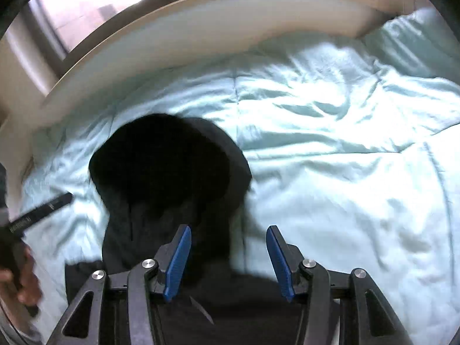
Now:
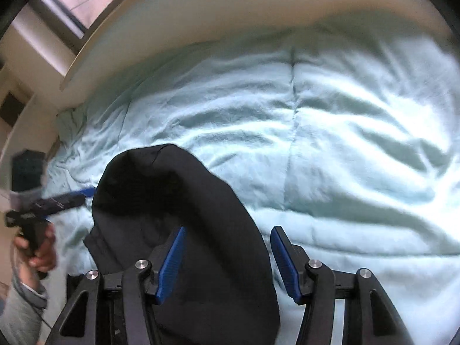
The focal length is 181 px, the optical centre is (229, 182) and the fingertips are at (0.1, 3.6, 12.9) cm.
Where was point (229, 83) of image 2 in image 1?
[195, 92]
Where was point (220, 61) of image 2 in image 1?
[187, 79]
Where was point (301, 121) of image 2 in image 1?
[241, 108]
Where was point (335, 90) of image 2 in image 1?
[259, 88]
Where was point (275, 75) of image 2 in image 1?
[224, 85]
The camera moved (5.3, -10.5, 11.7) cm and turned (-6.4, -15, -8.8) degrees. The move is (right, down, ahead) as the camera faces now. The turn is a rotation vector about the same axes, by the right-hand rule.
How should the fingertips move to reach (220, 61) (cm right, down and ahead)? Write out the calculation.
In image 1: (187, 79)
Lens distortion: too large to triangulate
Estimated depth: about 25.0 cm
Right of the camera: about -1.4 cm
Down from the camera: about -20.1 cm
From the fingertips = (right, down, depth) - fingertips = (-1.4, -20.1, 25.0) - (0.1, 3.6, 12.9) = (-1.5, -23.7, 12.1) cm
Between the fingers? no
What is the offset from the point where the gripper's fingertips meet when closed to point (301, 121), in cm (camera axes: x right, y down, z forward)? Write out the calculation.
In image 1: (241, 108)
Lens distortion: too large to triangulate
Estimated depth: about 17.3 cm
Right of the camera: about 7.6 cm
Down from the camera: about -6.5 cm
From the fingertips = (right, down, depth) - fingertips = (7.6, -6.5, 17.3) - (0.1, 3.6, 12.9) = (7.5, -10.1, 4.4) cm
Between the fingers? no
